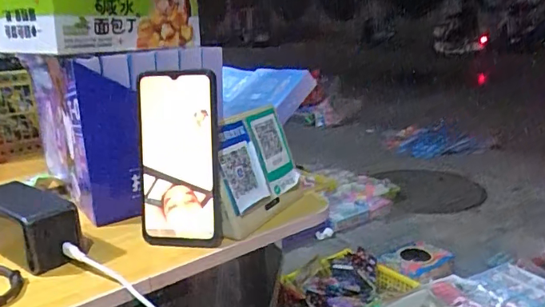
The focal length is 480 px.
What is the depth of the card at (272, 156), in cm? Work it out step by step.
Edges: (259, 112), (288, 191)
Real size ~ 9.5 cm
Size in the image = sqrt((288 - 259)**2 + (191 - 112)**2) = 84 px
Distance from the camera = focal length * real size / size in the image = 480 * 9.5 / 84 = 54.3 cm
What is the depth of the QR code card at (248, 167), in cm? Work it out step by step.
Edges: (224, 124), (253, 205)
Real size ~ 8.8 cm
Size in the image = sqrt((253 - 224)**2 + (205 - 124)**2) = 86 px
Distance from the camera = focal length * real size / size in the image = 480 * 8.8 / 86 = 49.1 cm
